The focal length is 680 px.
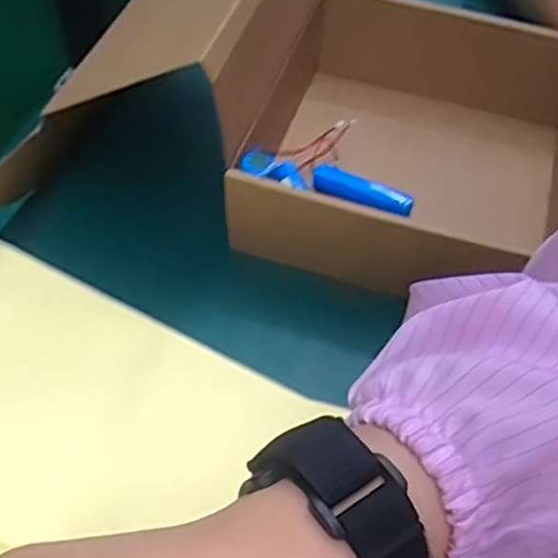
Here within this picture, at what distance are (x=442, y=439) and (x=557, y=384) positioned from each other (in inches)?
1.49

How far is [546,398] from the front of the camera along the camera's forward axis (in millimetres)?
198

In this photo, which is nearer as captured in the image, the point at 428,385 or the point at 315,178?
the point at 428,385

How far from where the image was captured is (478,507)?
19.4 cm

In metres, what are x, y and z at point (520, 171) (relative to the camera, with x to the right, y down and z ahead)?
(0.176, -0.078, 0.499)

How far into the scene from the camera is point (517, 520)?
0.650 feet

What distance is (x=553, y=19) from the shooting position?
57.9 centimetres

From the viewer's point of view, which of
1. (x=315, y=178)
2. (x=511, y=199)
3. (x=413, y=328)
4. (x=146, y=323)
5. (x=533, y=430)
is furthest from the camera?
(x=511, y=199)

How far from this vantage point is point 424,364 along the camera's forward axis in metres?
0.221

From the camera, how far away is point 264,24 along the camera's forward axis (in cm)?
44.9

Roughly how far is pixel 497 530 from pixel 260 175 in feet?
0.788

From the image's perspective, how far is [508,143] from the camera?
1.650 feet

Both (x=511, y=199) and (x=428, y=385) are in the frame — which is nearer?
(x=428, y=385)

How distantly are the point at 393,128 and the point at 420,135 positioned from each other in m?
0.023

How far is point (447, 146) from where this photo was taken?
522 millimetres

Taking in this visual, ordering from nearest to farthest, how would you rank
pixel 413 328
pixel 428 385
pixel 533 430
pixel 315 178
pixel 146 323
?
pixel 533 430 < pixel 428 385 < pixel 413 328 < pixel 146 323 < pixel 315 178

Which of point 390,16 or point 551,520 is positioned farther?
point 390,16

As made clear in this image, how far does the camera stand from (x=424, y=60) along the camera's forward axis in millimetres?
518

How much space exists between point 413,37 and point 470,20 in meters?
0.045

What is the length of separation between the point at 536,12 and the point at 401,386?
1.595 ft

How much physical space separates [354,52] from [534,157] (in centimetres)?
15.7

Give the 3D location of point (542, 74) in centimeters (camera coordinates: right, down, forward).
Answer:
(18.8, -14.6, 49.3)

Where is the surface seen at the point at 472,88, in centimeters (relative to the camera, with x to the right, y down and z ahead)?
(14.8, -14.5, 52.8)
